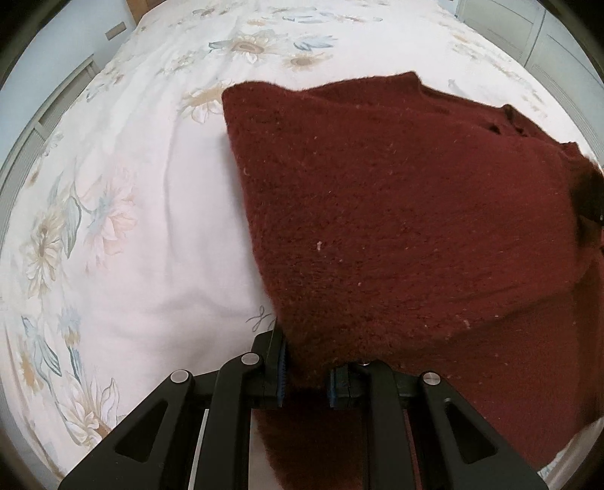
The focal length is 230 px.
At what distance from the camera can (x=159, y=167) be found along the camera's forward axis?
0.14 meters

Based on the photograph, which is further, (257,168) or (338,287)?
(257,168)

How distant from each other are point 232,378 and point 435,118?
0.18 m

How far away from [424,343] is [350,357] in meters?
0.03

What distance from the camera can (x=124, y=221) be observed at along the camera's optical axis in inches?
5.08

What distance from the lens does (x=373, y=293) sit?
0.09 m

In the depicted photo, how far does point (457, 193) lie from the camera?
0.10 m

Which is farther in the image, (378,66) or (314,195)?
(378,66)

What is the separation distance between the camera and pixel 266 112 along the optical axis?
12.5cm

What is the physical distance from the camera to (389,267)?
9.3 cm

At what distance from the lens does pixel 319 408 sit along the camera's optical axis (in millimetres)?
82

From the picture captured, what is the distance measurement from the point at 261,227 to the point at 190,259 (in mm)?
49

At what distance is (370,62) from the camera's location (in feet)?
0.59

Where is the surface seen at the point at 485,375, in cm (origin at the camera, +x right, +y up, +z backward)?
(9.2, -6.2, -7.8)

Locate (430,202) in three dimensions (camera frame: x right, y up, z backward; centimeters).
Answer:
(6.3, 2.5, -10.2)

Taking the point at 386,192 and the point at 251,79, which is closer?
the point at 386,192

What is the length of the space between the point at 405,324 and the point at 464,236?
57mm
